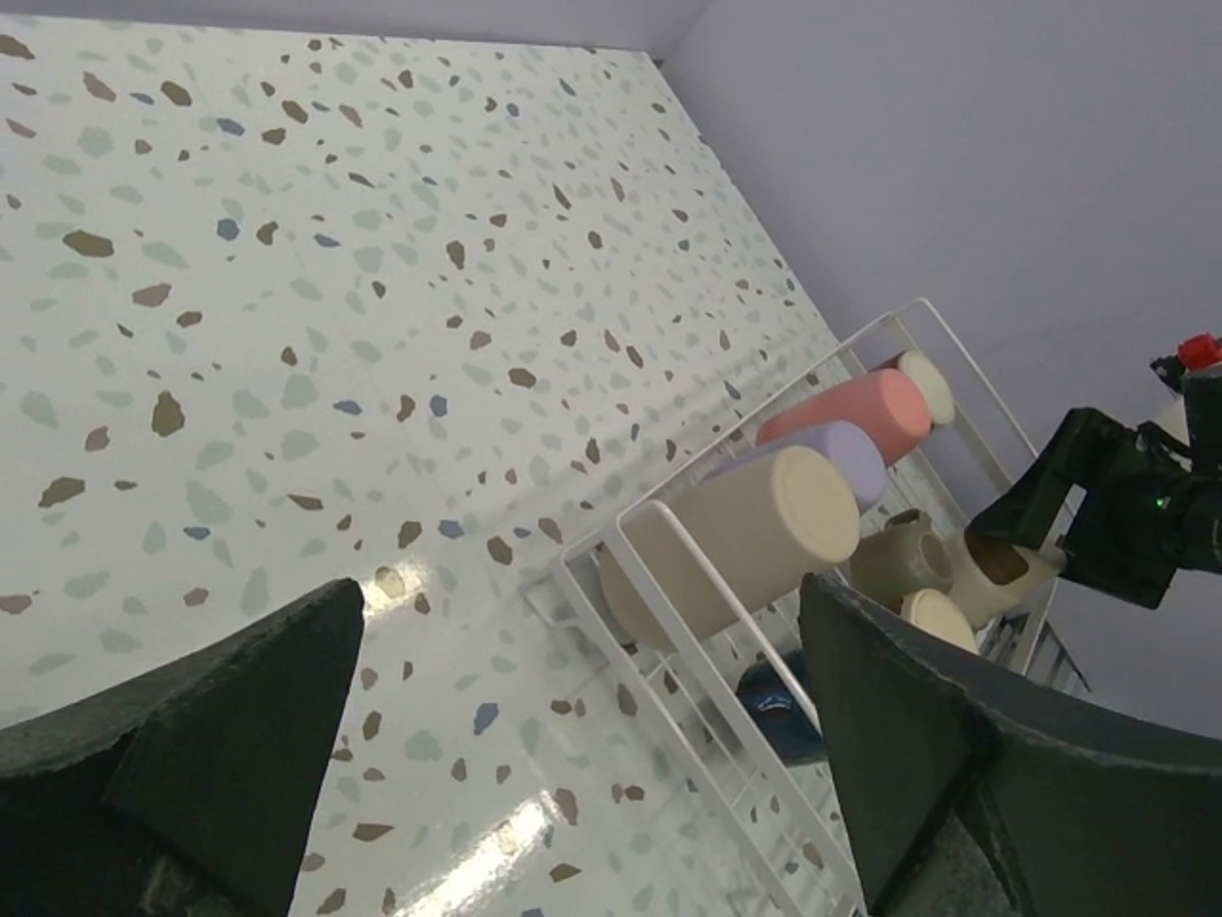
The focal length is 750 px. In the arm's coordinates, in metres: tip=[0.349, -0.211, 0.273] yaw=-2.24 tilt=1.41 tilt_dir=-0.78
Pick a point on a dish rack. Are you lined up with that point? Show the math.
Dish rack: at (799, 887)
Going straight down, the gripper lands at: (290, 767)
Gap right in the image ≈ 0.320 m
Gap up in the image ≈ -0.047 m
Image right, in the arm's axes = (cos(yaw), sin(yaw)) = (cos(-2.24), sin(-2.24)) = (-0.620, -0.784)
Image up, in the arm's axes = (-sin(yaw), cos(yaw)) = (0.784, -0.620)
Move = gap right × image right + gap up × image up = 0.320 × (-0.620, -0.784) + (-0.047) × (0.784, -0.620) = (-0.235, -0.222) m
Target = tip + move = (0.349, -0.211) + (-0.235, -0.222) = (0.114, -0.433) m
Length of the move = √((-0.235)² + (-0.222)²) = 0.323 m
Lined up (within 0.02 m)? 0.323 ≥ 0.02, so no
